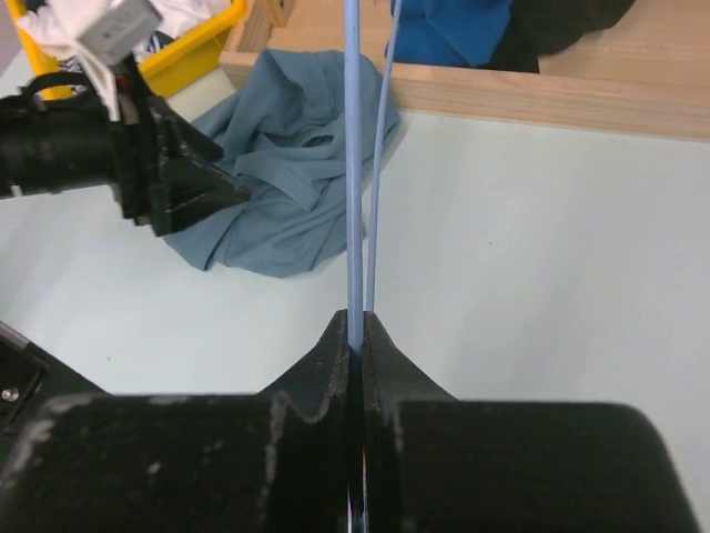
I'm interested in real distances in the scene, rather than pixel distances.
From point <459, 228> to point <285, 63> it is 23 centimeters.
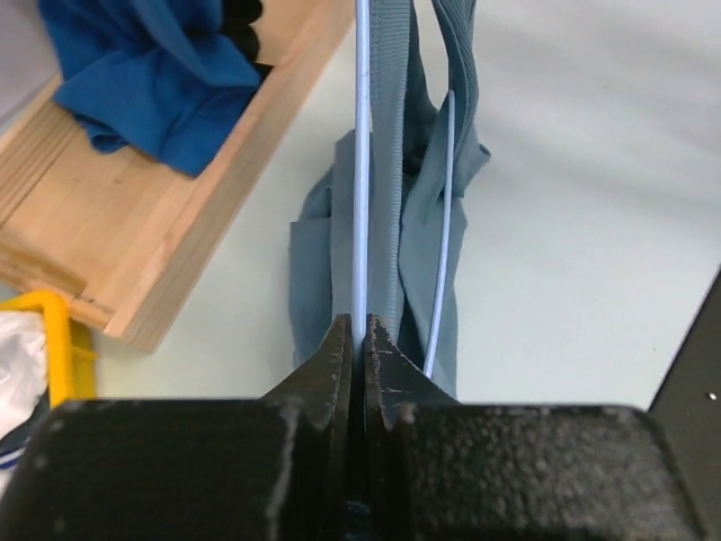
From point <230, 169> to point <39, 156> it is 23 centimeters.
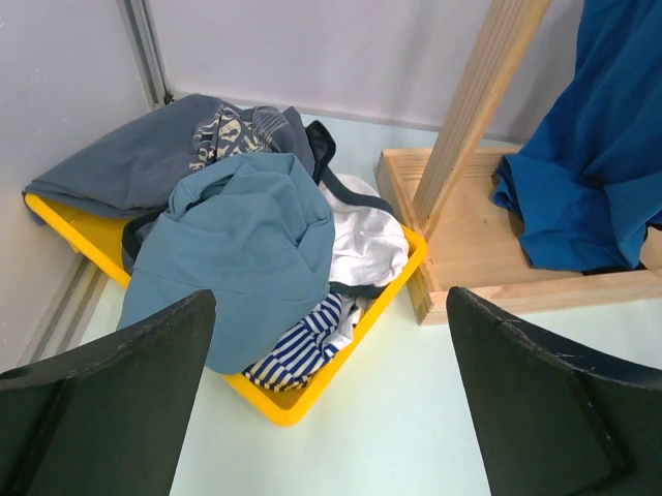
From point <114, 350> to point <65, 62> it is 50 centimeters.
